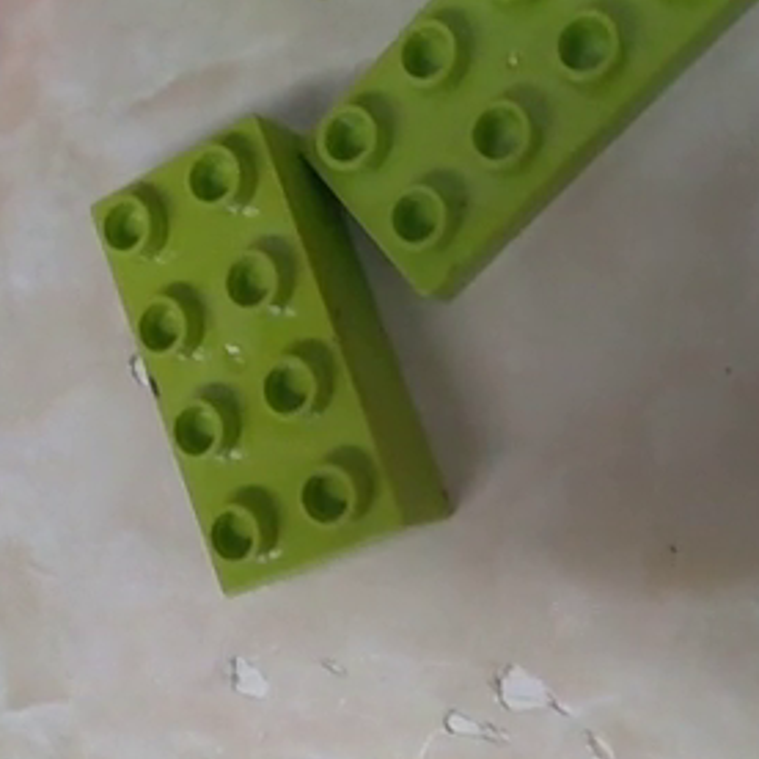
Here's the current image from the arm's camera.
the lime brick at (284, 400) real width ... 3 centimeters
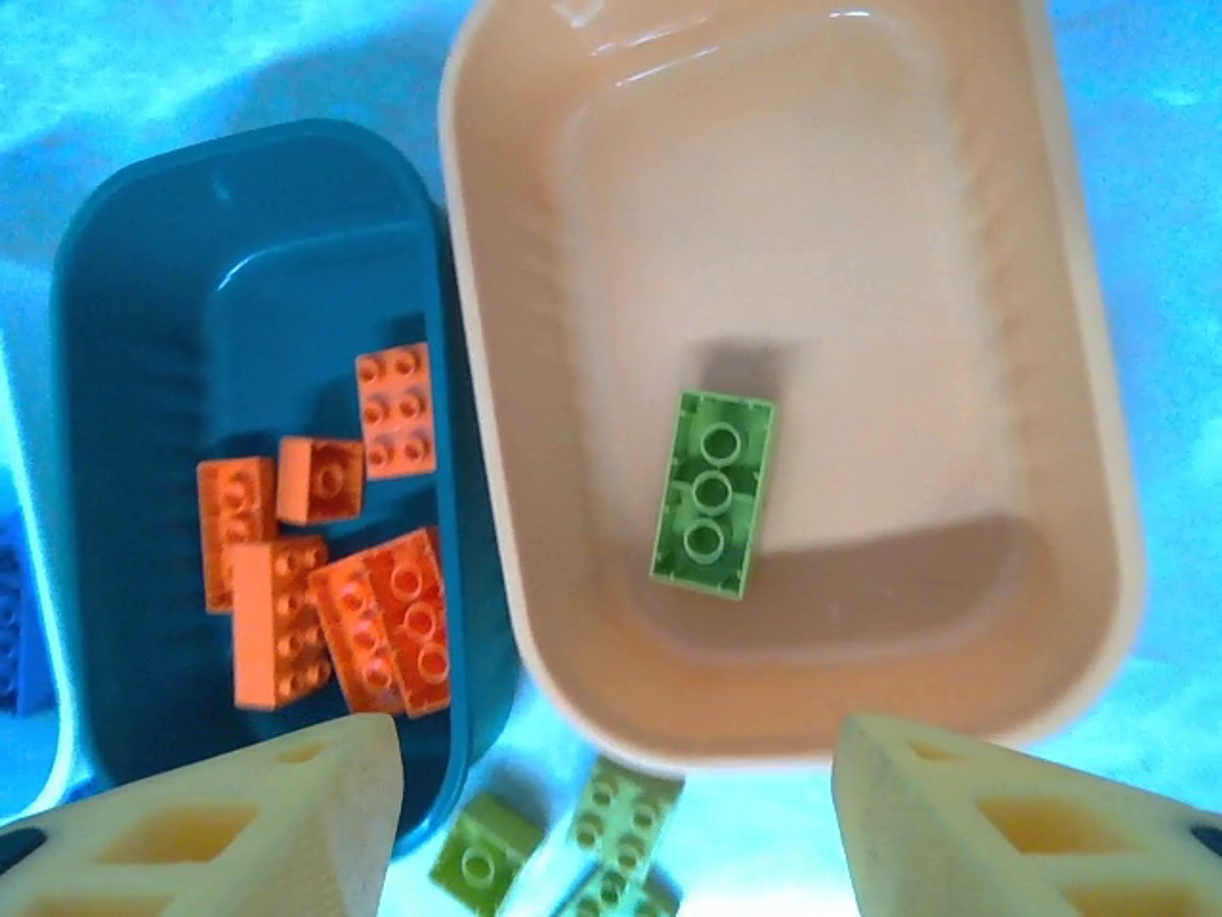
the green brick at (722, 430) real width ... 3 centimeters
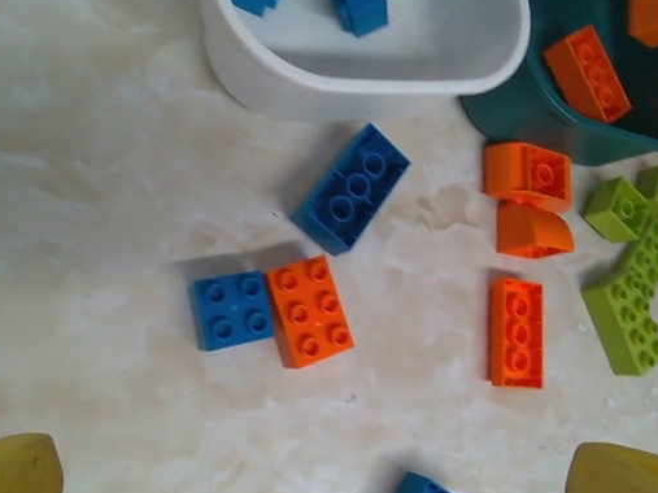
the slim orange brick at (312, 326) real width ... 3 centimeters
